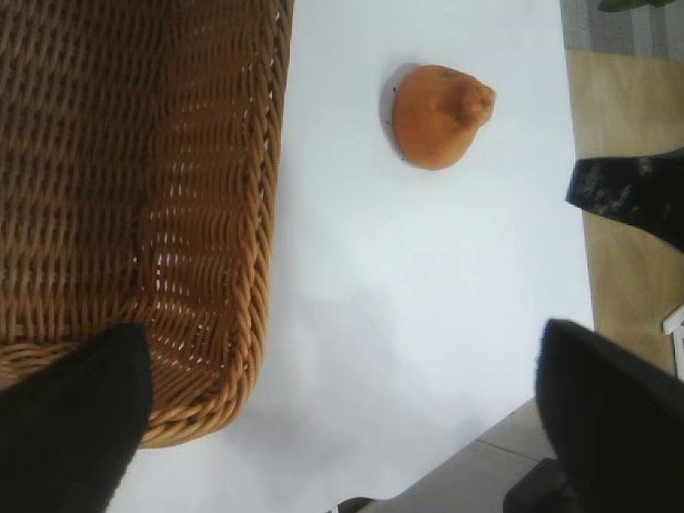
Of point x=596, y=422 and point x=340, y=254, which has the smaller depth?

Point x=596, y=422 is the nearer one.

Depth-wise, point x=552, y=190 or point x=40, y=146: which comes first?

Point x=40, y=146 is nearer the lens.

How far back from the lens is point x=185, y=247?

Maybe 288 millimeters.

depth of point x=279, y=282

The depth is 383 millimeters.

What distance separates point x=218, y=217 from the camera?

Close to 271 millimeters.

Next, the distance between point x=552, y=190 and point x=218, y=217.

Roughly 509 millimeters.

Find the distance between point x=40, y=146 and point x=340, y=254.

approx 214 millimeters

Now find how far point x=185, y=247 is from point x=279, y=282.

Estimated: 104 millimeters.

